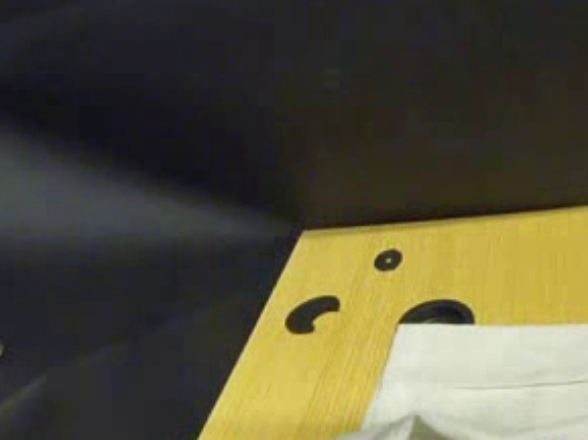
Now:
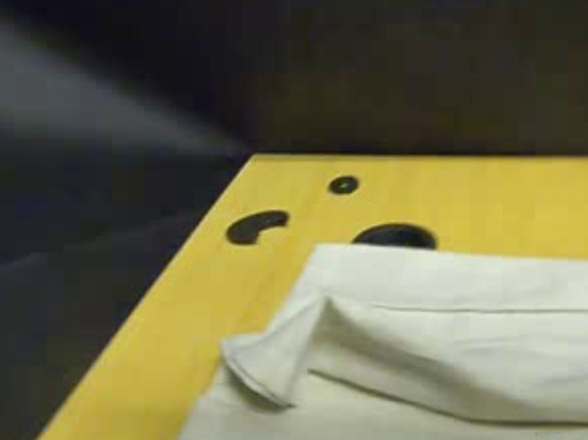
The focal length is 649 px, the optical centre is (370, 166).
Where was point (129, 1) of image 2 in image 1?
[161, 121]
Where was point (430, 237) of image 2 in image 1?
[471, 308]
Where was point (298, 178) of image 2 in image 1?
[345, 255]
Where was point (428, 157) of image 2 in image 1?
[464, 220]
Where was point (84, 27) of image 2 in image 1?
[125, 146]
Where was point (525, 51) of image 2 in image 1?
[543, 125]
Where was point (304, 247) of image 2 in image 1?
[366, 331]
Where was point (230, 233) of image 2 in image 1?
[289, 321]
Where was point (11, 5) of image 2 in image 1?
[51, 134]
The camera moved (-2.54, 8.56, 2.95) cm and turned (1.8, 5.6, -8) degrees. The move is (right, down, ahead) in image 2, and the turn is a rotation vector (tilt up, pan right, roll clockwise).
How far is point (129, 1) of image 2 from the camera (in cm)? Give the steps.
Match in image 1: (161, 121)
Lens distortion: too large to triangulate
Depth ≈ 43.1 cm
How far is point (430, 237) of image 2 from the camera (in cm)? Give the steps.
Match in image 1: (471, 308)
Lens distortion: too large to triangulate
Depth ≈ 42.9 cm
